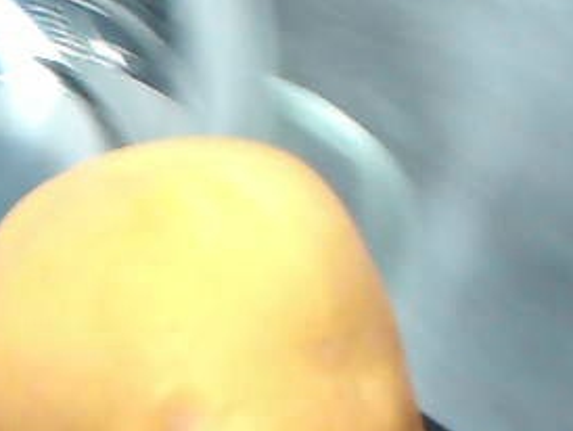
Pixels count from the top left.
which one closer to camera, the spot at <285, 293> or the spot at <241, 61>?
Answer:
The spot at <285, 293>
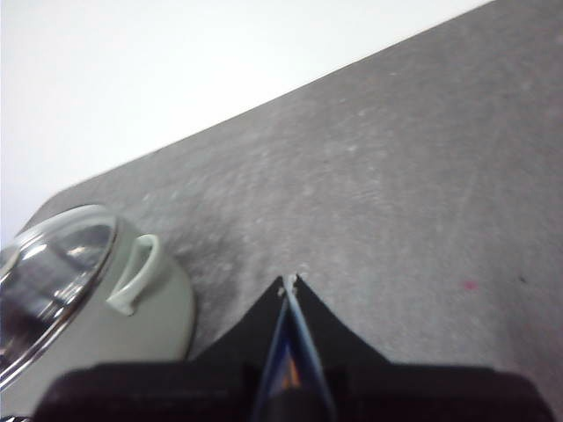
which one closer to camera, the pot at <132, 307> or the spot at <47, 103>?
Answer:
The pot at <132, 307>
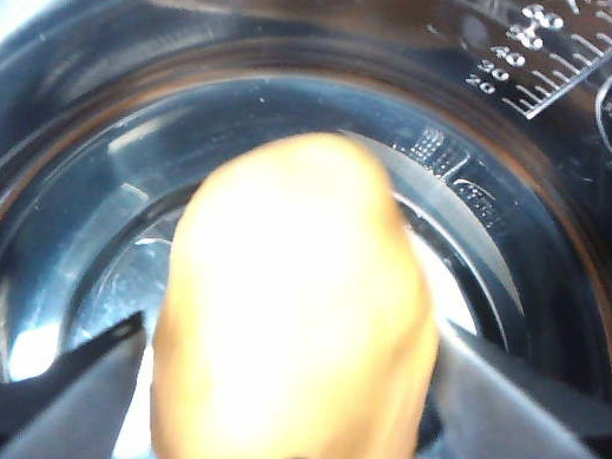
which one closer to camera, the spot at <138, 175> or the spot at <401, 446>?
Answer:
The spot at <401, 446>
